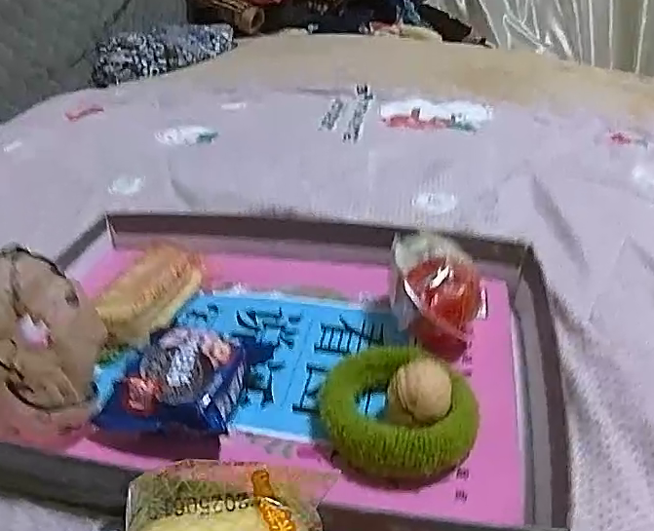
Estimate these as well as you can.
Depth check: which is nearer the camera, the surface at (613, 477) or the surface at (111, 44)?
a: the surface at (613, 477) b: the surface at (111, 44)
a: the surface at (613, 477)
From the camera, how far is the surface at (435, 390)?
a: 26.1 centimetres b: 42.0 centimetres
a: 26.1 centimetres
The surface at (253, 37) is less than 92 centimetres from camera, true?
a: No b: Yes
a: No
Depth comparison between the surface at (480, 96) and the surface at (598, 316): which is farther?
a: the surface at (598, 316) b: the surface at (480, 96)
b: the surface at (480, 96)
